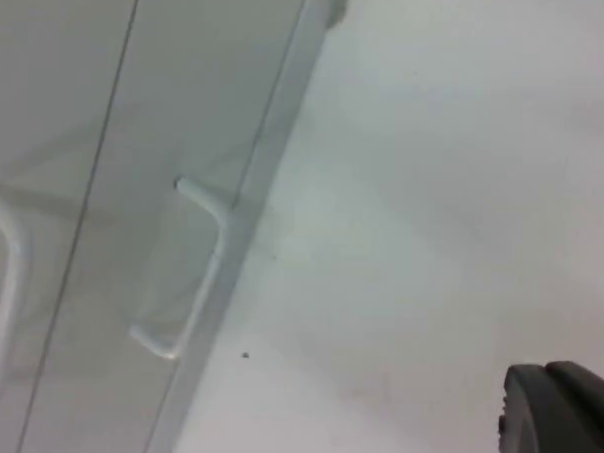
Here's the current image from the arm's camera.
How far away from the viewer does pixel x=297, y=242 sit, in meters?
0.266 meters, roughly.
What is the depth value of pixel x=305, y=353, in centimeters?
It's about 26.7 centimeters away.
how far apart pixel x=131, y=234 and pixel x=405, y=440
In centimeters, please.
Roughly 13.2 centimeters in a straight line.
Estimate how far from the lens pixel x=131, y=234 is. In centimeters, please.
Roughly 22.2 centimeters.
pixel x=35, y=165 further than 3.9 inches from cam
Yes
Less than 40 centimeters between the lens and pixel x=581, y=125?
Yes
